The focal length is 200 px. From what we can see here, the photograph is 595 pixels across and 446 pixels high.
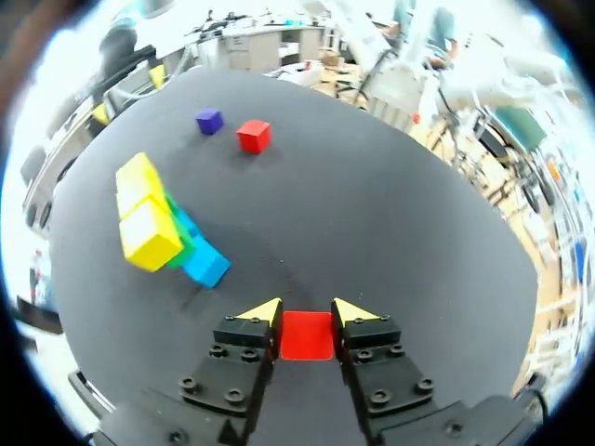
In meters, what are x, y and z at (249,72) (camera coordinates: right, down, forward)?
(-0.149, -0.404, 0.378)

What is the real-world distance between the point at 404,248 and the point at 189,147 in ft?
1.042

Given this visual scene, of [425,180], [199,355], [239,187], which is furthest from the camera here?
[425,180]

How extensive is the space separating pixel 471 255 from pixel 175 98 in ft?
2.178

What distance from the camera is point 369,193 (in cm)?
21.5

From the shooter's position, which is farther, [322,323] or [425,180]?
[425,180]

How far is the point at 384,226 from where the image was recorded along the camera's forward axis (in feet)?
0.647

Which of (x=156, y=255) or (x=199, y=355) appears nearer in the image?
(x=156, y=255)

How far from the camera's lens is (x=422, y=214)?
8.21 inches

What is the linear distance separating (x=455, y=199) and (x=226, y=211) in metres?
0.305

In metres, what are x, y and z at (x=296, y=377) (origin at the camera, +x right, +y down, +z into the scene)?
(-0.009, 0.127, 0.129)

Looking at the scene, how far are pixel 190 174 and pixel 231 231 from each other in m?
0.110

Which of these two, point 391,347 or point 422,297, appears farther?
point 422,297

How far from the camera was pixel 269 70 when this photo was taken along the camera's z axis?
1507 millimetres

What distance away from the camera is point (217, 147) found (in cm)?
23.7

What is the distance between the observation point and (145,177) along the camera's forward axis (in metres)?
0.100

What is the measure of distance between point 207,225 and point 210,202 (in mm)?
29

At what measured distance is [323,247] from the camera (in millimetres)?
183

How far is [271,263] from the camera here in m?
0.173

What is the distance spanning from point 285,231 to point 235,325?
4.73 inches

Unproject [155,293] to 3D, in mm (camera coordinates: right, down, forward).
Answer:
(-154, 67, 148)

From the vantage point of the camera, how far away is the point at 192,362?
124 millimetres

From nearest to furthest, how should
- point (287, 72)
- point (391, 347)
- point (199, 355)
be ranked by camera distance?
point (391, 347) < point (199, 355) < point (287, 72)
